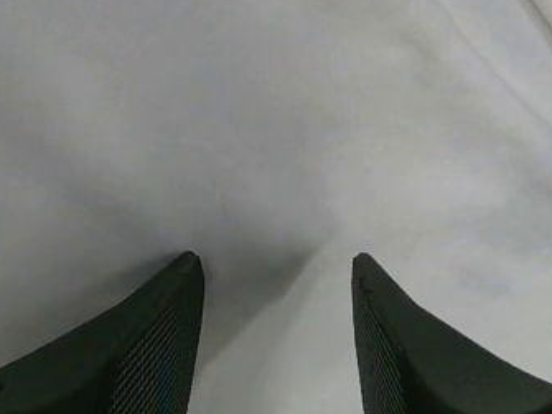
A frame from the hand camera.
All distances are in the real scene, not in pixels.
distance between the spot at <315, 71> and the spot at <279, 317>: 7 centimeters
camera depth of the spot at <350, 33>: 14 centimeters
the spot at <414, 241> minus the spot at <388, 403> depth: 9 centimeters
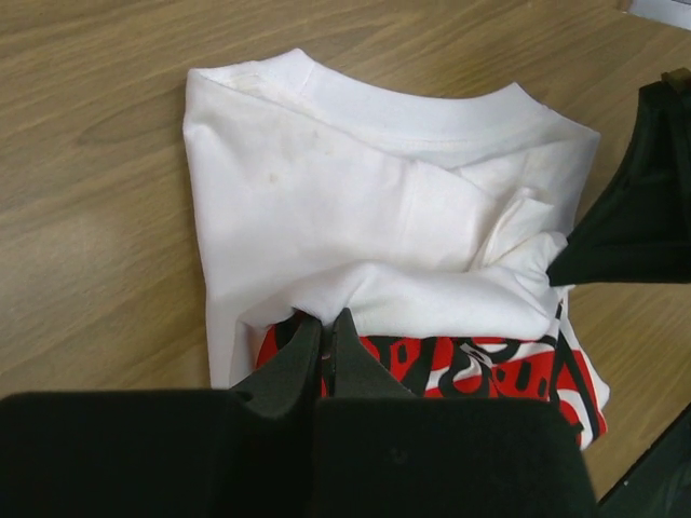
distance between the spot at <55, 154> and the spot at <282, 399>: 16 centimeters
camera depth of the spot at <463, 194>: 24 centimeters
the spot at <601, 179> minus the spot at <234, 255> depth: 11 centimeters
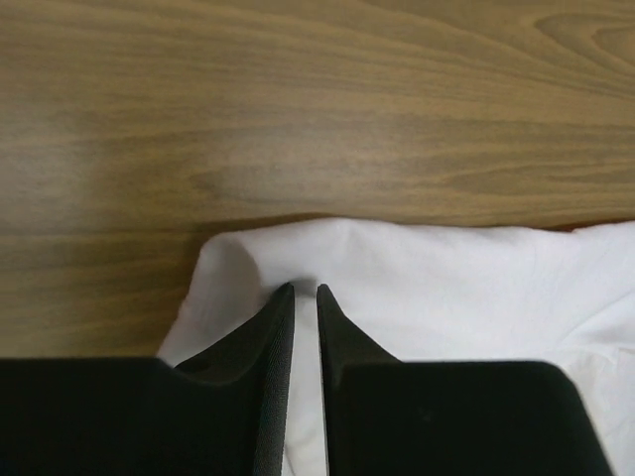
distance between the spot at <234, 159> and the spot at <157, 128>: 3 centimeters
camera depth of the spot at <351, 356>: 8 centimeters
